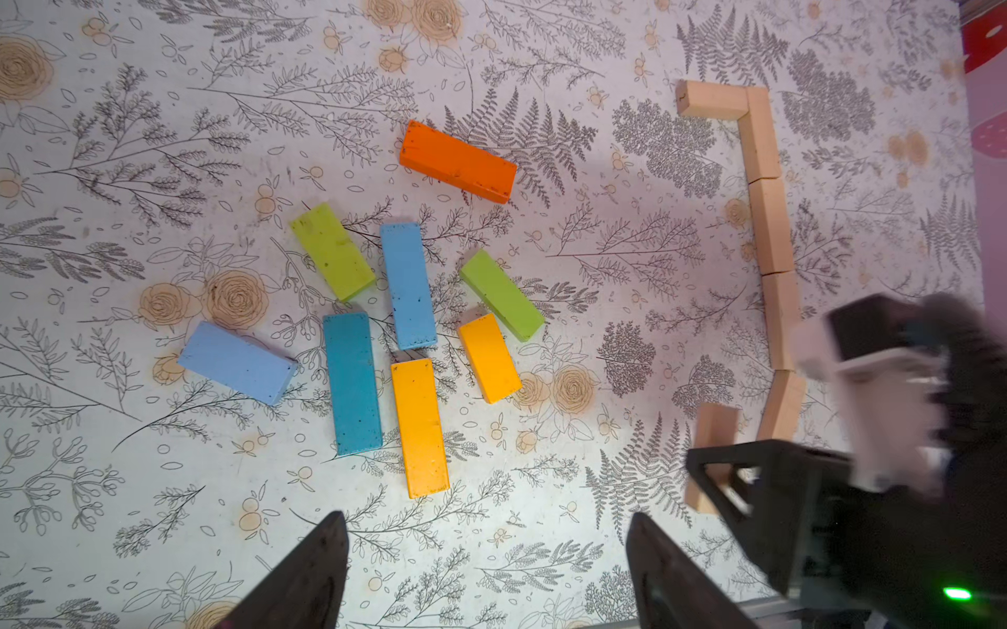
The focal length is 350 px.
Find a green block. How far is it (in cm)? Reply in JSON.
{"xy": [484, 276], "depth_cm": 27.2}
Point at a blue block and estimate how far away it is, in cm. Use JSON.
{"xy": [222, 357], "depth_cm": 22.1}
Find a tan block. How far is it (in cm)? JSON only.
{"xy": [718, 101], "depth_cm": 34.3}
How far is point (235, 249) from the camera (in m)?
0.241
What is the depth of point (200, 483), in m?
0.226
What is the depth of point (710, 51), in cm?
36.2
